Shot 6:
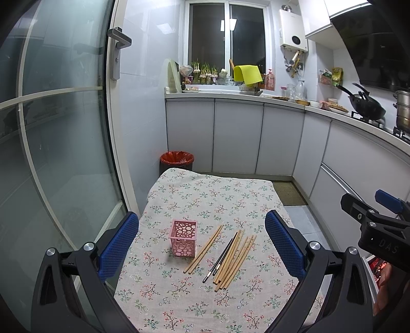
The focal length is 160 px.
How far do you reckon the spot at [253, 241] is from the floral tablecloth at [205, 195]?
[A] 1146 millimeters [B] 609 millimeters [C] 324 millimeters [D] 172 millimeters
[C] 324 millimeters
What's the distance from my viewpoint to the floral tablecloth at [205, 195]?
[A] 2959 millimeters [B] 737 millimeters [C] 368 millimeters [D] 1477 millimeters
[B] 737 millimeters
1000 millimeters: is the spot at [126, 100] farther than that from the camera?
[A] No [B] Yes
[A] No
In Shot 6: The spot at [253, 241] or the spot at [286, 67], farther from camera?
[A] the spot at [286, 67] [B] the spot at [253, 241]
[A] the spot at [286, 67]
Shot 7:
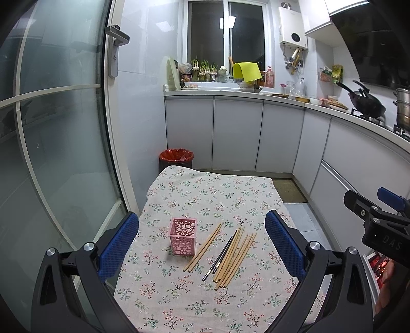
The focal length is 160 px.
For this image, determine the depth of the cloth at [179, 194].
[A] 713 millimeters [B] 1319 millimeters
[A] 713 millimeters
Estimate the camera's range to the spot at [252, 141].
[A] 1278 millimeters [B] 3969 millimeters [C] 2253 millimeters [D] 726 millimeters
[A] 1278 millimeters
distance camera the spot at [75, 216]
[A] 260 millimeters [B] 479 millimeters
[A] 260 millimeters
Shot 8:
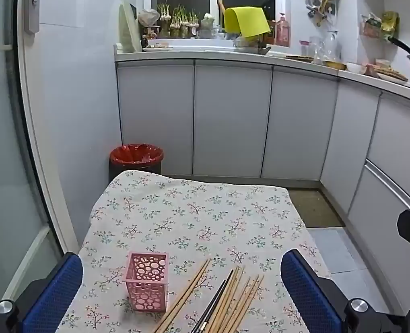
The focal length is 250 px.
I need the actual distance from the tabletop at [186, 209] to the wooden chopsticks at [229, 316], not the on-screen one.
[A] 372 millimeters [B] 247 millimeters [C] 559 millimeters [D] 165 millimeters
[A] 372 millimeters
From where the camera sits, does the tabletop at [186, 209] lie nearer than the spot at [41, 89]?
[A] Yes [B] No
[B] No
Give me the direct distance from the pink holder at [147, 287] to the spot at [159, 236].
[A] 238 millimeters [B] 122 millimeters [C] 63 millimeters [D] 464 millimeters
[A] 238 millimeters
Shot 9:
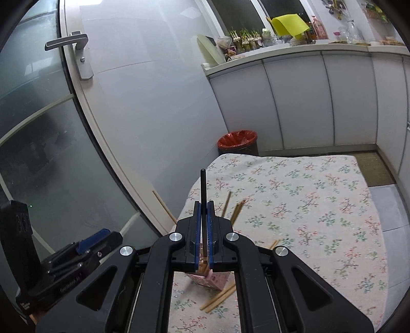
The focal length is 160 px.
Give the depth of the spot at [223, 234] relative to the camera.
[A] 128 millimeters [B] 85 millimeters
[B] 85 millimeters
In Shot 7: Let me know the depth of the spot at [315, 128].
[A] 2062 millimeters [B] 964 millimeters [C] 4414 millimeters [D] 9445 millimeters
[B] 964 millimeters
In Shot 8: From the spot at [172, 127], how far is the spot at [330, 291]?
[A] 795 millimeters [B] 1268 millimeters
[B] 1268 millimeters
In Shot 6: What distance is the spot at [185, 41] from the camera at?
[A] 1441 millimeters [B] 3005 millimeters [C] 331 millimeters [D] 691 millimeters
[A] 1441 millimeters
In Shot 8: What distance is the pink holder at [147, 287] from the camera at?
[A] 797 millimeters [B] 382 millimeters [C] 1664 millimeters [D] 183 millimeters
[B] 382 millimeters
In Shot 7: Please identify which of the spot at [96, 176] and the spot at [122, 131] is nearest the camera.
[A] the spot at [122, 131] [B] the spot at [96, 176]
[B] the spot at [96, 176]
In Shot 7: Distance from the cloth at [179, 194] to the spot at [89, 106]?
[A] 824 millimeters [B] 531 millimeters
[B] 531 millimeters
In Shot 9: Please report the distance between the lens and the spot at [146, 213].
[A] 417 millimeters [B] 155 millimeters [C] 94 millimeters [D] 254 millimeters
[A] 417 millimeters
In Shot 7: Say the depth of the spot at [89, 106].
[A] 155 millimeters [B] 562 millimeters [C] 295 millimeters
[C] 295 millimeters
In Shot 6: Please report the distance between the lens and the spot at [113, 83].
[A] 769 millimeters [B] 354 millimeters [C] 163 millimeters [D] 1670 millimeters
[B] 354 millimeters
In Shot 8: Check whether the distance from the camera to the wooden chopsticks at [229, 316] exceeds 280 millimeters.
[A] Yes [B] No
[A] Yes
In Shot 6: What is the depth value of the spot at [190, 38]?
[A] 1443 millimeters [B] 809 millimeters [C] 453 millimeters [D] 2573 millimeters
[A] 1443 millimeters
